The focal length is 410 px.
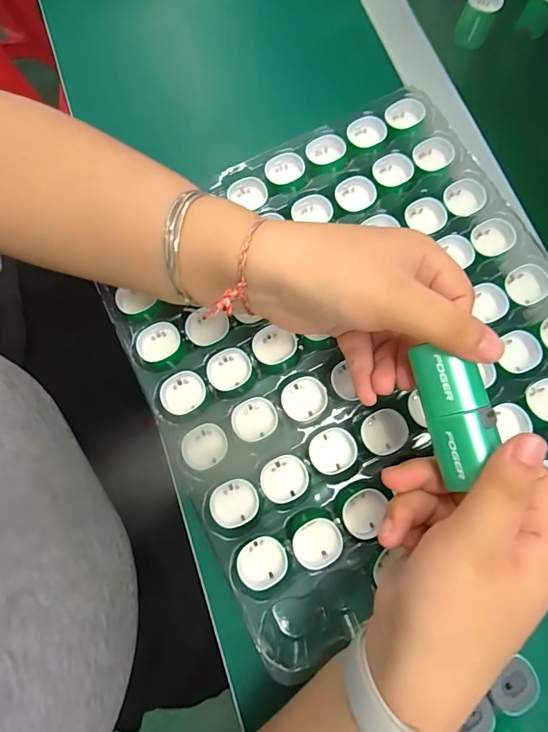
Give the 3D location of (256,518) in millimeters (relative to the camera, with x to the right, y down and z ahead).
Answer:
(-11, 96, 264)

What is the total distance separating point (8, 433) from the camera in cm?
21.2

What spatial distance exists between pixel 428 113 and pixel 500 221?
106 mm

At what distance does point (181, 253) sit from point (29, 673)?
0.19 m

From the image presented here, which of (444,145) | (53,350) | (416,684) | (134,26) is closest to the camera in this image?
(416,684)

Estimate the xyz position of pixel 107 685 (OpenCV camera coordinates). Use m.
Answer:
(-0.078, 0.151, 0.200)

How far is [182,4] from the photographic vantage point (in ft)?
1.32

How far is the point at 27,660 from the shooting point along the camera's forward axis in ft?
0.57

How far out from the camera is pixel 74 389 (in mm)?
562

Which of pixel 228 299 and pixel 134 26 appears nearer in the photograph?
pixel 228 299

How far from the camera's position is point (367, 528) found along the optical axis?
0.878ft

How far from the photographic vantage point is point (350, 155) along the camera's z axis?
0.31 metres

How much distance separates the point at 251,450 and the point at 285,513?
1.75 inches

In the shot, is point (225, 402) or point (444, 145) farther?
point (444, 145)

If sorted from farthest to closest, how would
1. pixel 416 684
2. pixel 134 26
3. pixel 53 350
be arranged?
pixel 53 350 > pixel 134 26 > pixel 416 684

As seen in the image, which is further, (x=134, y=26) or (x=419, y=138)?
(x=134, y=26)

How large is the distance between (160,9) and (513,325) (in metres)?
0.45

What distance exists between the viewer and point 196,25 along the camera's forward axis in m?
0.40

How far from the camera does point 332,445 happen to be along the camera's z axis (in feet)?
0.93

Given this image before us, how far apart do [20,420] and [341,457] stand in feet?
0.63

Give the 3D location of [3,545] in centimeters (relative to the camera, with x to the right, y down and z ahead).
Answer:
(-12.0, 8.0, 18.8)

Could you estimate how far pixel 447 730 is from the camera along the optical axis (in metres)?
0.17

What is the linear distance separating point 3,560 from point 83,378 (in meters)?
0.41
